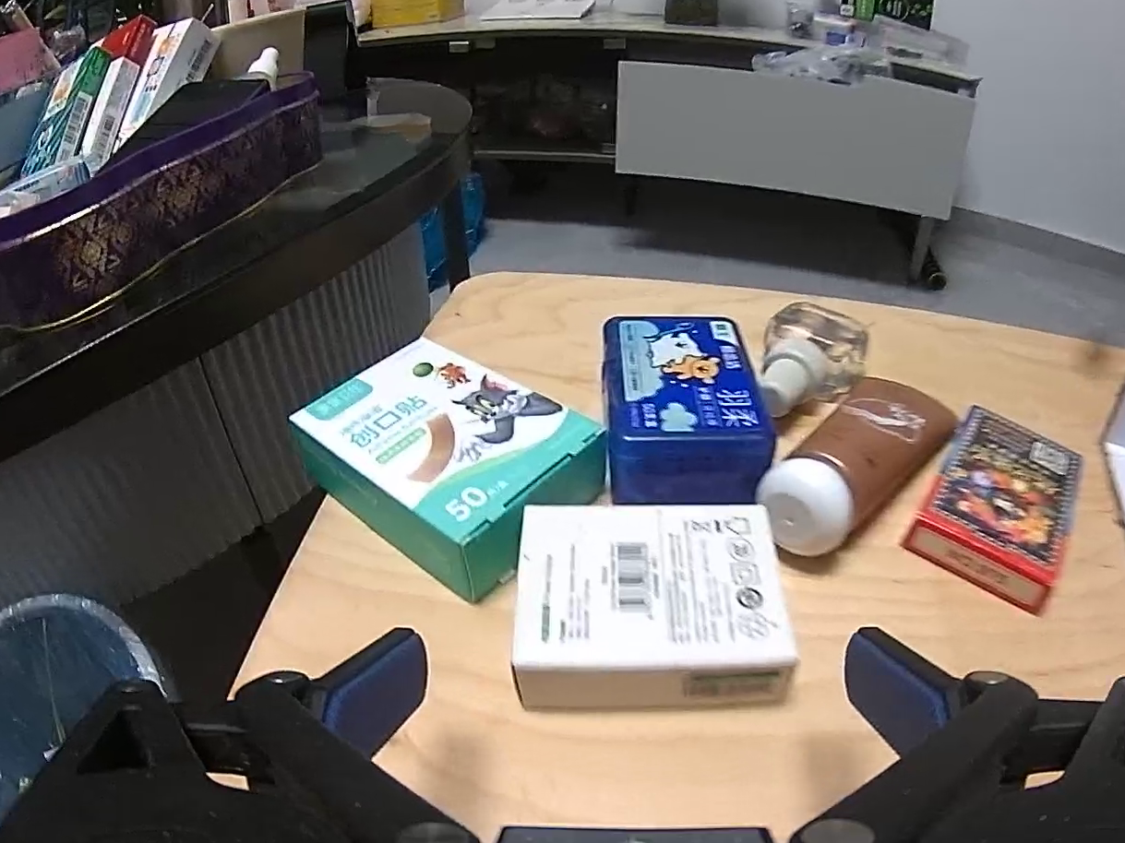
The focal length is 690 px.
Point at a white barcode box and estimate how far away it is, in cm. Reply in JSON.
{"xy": [654, 600], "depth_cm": 18.5}
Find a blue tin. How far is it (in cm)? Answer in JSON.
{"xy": [687, 411], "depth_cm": 23.6}
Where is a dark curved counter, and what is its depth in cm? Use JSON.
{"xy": [179, 291], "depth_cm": 25.2}
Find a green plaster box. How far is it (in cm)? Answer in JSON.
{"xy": [447, 462], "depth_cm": 21.5}
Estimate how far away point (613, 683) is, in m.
0.176
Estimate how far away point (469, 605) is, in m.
0.213
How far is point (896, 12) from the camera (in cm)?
111.3
